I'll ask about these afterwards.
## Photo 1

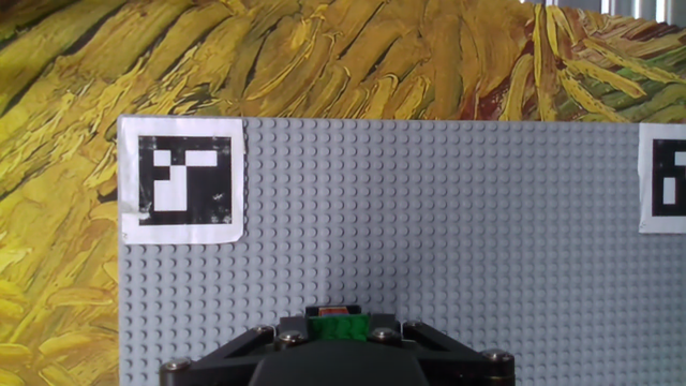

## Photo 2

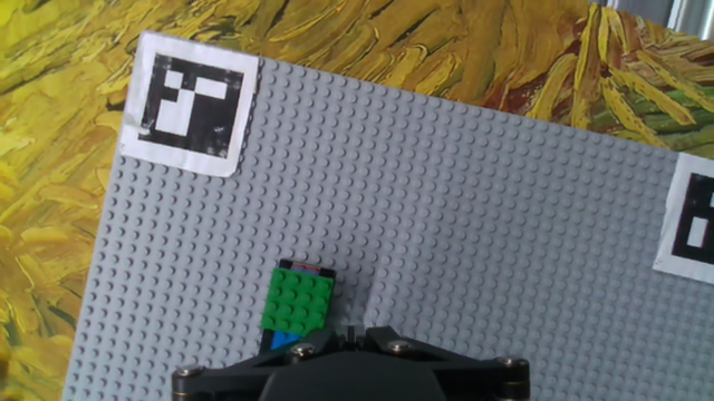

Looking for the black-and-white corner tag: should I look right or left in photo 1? left
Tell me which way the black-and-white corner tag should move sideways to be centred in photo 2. right
